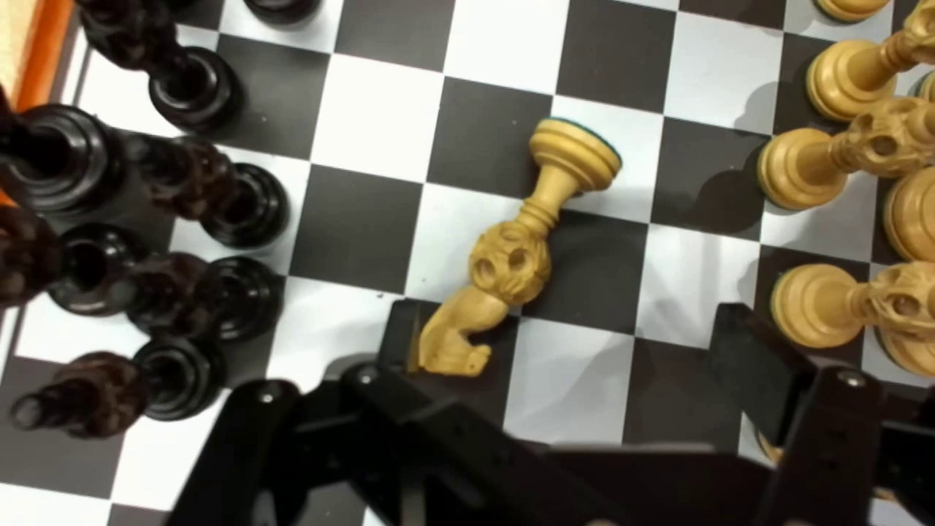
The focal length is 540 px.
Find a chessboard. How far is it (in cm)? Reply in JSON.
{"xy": [610, 271], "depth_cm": 18.4}
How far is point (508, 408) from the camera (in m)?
0.178
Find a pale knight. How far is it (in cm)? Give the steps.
Position in the image: (510, 264)
Edge pixels: (452, 374), (588, 128)
Apparent size = √((588 − 452)² + (374 − 128)²) = 281 px
Real size ≈ 8.4 cm
Depth = focal length × real size ÷ apparent size = 540 × 8.4 ÷ 281 = 16.1 cm
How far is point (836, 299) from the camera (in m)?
0.168
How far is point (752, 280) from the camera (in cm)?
18.5
